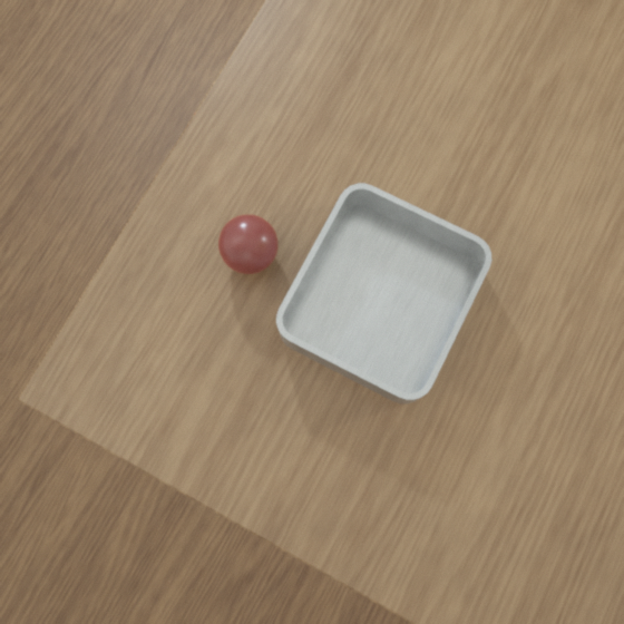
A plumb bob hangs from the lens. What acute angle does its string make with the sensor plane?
approximately 78°
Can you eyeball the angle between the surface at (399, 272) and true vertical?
approximately 90°
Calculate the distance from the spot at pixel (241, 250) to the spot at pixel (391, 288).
approximately 17.9 cm
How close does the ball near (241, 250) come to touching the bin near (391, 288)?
approximately 3.5 cm
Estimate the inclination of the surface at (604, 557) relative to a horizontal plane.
approximately 0°
